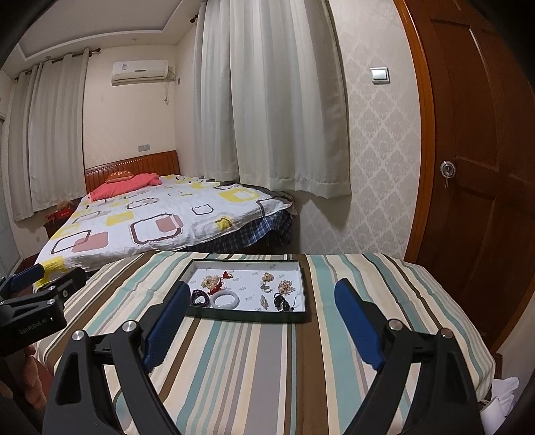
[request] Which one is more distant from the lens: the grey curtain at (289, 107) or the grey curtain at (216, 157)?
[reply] grey curtain at (216, 157)
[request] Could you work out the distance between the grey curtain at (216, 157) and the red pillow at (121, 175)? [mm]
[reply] 1383
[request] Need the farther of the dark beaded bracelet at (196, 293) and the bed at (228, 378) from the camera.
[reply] dark beaded bracelet
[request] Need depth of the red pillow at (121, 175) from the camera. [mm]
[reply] 1964
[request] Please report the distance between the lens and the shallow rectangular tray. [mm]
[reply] 465
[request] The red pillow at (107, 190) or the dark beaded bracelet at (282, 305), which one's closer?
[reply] dark beaded bracelet
